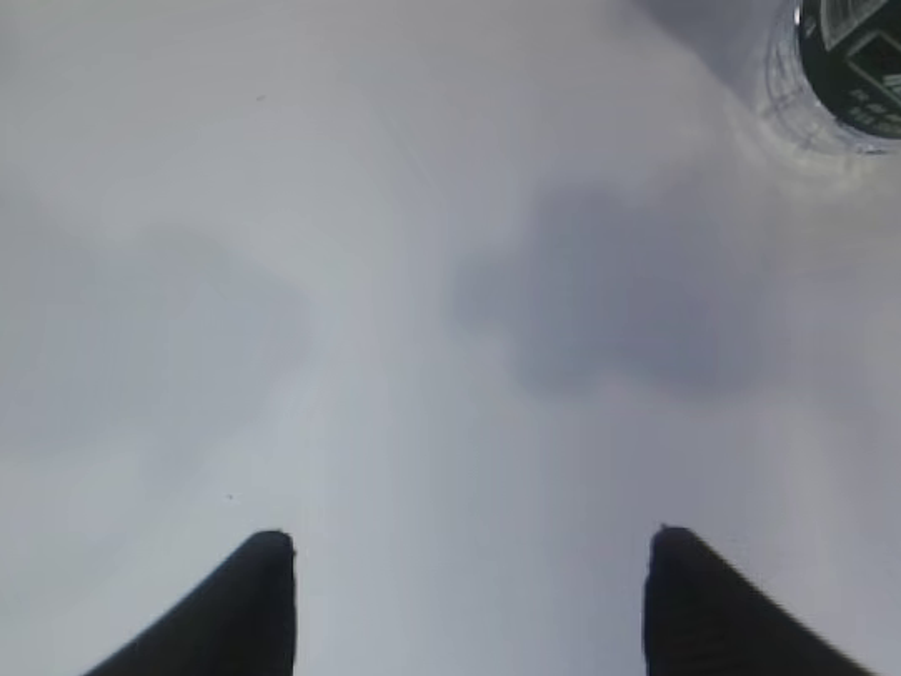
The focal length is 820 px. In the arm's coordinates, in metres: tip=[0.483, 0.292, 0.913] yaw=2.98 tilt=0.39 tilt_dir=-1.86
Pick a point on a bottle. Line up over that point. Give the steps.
Bottle: at (868, 75)
Spot straight below the gripper: (442, 479)
Error right in the image ≈ 0.107 m
Error up in the image ≈ 0.112 m
Image right, in the arm's axes = (cos(yaw), sin(yaw)) = (cos(2.98), sin(2.98)) = (-0.987, 0.161)
Image up, in the arm's axes = (-sin(yaw), cos(yaw)) = (-0.161, -0.987)
Move = error right × image right + error up × image up = 0.107 × (-0.987, 0.161) + 0.112 × (-0.161, -0.987) = (-0.124, -0.093) m
Target = tip + move = (0.483, 0.292) + (-0.124, -0.093) = (0.359, 0.199) m
Length of the move = √((-0.124)² + (-0.093)²) = 0.155 m
Lined up before the move (within 0.02 m)? 0.155 ≥ 0.02, so no
